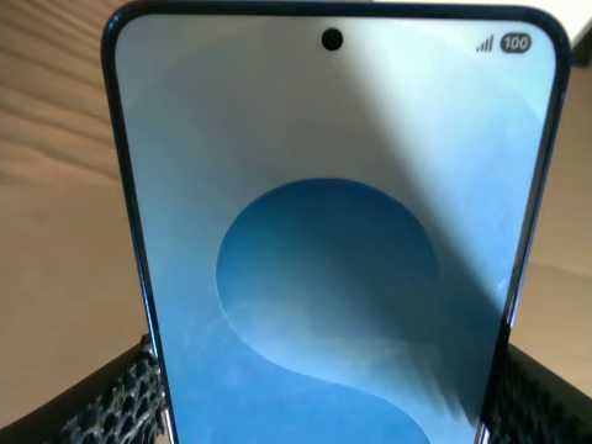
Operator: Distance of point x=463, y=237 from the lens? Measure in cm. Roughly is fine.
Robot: 7 cm
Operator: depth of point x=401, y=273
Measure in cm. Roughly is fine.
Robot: 8 cm
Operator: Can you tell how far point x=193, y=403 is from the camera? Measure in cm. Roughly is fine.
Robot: 9 cm
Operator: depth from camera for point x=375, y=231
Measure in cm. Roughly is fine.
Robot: 7 cm
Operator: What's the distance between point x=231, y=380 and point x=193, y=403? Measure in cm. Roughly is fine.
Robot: 1 cm
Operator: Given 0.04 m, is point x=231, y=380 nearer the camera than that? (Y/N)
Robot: N
